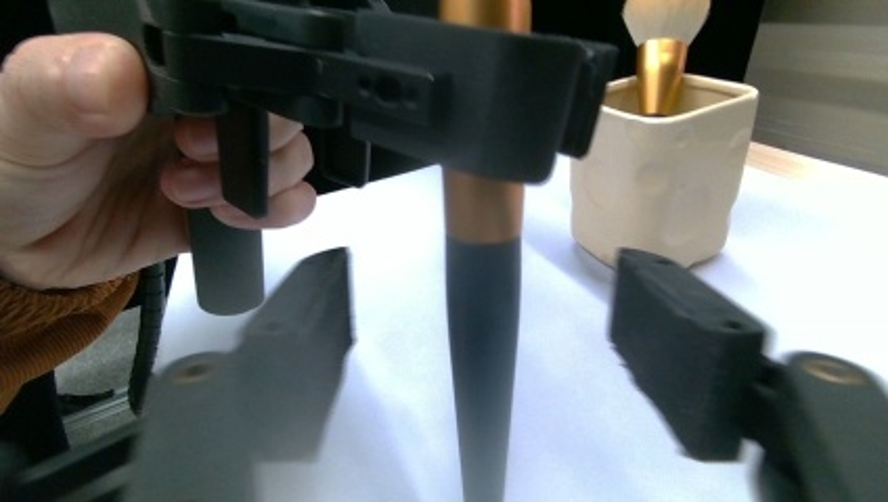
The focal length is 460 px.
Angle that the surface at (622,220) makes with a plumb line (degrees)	2
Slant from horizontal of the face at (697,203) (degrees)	88
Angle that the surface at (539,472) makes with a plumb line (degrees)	90
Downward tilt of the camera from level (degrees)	32
